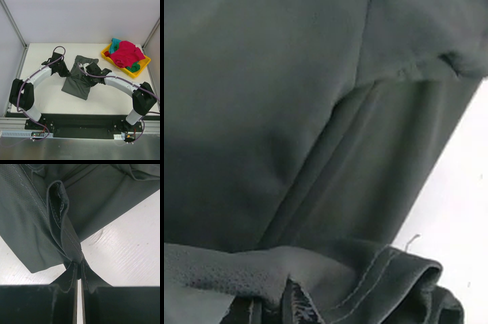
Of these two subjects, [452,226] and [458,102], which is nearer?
[458,102]

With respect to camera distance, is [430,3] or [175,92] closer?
[175,92]

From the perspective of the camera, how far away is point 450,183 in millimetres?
350

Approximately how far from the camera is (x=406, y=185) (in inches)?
11.90

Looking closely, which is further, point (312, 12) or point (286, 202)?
point (286, 202)

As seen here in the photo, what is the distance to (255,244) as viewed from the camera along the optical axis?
25.2 cm

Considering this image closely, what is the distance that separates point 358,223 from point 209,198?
0.10 m

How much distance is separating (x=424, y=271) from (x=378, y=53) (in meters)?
0.10

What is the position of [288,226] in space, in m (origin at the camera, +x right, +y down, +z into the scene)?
(-0.020, 0.032, 0.259)

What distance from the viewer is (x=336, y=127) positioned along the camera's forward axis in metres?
0.26

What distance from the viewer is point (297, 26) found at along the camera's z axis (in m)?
0.22

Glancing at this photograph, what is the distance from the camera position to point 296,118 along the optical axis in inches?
9.39

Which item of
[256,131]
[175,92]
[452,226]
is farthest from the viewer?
[452,226]

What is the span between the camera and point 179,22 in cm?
19.2

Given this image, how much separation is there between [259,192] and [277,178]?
0.036 feet

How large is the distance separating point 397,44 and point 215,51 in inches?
3.13

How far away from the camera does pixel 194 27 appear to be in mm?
197

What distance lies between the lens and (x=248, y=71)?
0.22 meters

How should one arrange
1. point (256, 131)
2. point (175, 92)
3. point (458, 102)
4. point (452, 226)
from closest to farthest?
point (175, 92) → point (256, 131) → point (458, 102) → point (452, 226)

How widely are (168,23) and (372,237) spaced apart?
0.546 feet

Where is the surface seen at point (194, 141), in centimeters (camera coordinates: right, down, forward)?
(-5.4, -0.8, 21.2)

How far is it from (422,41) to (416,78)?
0.03 metres

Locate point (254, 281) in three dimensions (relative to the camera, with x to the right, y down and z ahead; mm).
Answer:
(-19, 32, 138)
